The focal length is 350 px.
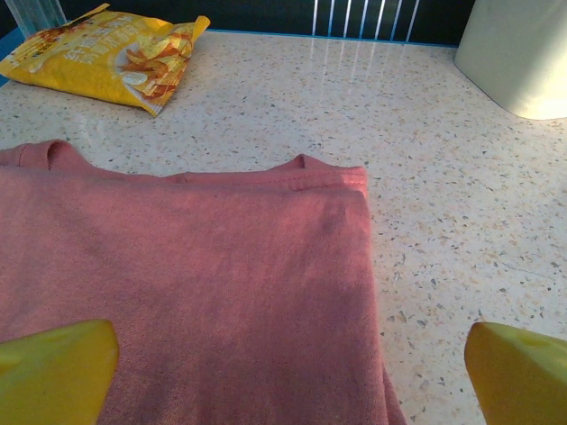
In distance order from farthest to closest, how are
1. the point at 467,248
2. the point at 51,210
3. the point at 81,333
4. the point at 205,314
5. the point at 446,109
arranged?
1. the point at 446,109
2. the point at 467,248
3. the point at 51,210
4. the point at 205,314
5. the point at 81,333

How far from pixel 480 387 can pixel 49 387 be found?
98 millimetres

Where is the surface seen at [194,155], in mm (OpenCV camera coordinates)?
(-62, -40, 246)

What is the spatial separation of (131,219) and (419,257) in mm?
153

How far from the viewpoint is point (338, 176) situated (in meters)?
0.20

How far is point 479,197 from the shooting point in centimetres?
22.5

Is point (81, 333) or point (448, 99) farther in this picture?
point (448, 99)

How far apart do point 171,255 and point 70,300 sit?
0.149ft

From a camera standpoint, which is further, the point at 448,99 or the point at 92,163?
the point at 448,99

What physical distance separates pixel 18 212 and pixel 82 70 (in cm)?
15.5

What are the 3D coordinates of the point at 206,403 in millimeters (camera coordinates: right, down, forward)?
(-28, 69, 125)

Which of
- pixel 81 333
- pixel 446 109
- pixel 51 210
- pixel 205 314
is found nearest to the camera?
pixel 81 333

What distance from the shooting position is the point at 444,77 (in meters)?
0.33

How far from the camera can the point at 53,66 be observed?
0.920 ft

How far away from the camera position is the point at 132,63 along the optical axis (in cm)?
29.3

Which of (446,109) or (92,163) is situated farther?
(446,109)

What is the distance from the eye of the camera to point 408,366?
154 mm

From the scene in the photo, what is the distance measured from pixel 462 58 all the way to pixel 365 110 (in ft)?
0.43

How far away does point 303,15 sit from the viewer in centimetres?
39.8

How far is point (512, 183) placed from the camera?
0.771 ft

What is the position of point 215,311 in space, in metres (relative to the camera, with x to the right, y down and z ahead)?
(-0.028, 0.041, 0.148)

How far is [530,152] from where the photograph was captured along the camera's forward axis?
0.26 metres

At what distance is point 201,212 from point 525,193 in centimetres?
20.9
